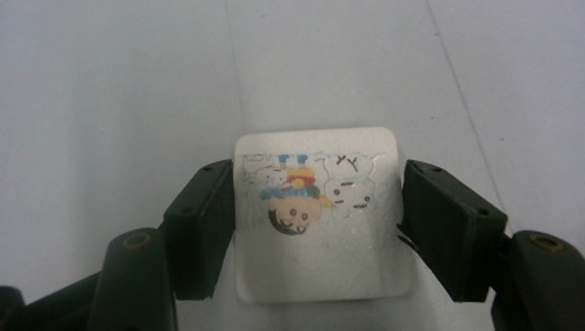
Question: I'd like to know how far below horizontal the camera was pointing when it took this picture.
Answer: 75 deg.

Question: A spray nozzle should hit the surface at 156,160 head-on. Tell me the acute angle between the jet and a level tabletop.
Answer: 90 deg.

